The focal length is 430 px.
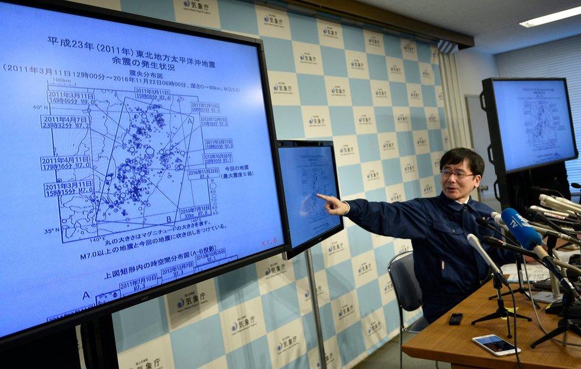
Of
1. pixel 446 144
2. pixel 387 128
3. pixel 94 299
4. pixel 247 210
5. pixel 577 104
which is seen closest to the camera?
pixel 94 299

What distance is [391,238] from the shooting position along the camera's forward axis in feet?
12.9

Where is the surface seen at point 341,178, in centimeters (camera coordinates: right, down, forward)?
(40, -5, 337)

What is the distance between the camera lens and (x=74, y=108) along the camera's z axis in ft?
3.59

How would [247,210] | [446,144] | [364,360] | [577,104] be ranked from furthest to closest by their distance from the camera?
[577,104], [446,144], [364,360], [247,210]

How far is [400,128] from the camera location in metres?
4.15

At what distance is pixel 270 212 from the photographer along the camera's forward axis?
1.66m

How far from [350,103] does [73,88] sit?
271cm

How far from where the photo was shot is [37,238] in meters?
0.99

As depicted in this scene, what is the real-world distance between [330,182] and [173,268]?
120cm

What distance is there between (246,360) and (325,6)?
253cm

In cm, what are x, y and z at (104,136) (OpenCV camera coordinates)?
(-49, -13, 114)

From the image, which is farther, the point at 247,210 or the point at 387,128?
the point at 387,128

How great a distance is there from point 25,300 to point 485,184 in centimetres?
577

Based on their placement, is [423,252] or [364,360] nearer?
[423,252]

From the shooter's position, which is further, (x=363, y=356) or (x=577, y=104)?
(x=577, y=104)

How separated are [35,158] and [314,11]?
268 centimetres

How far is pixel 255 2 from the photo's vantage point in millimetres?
2854

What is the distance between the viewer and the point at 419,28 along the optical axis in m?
4.34

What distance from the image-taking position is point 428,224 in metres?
2.36

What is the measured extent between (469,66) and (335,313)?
4267 millimetres

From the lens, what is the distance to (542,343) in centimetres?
142

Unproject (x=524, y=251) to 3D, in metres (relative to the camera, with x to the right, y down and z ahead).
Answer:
(0.72, 0.21, 1.33)
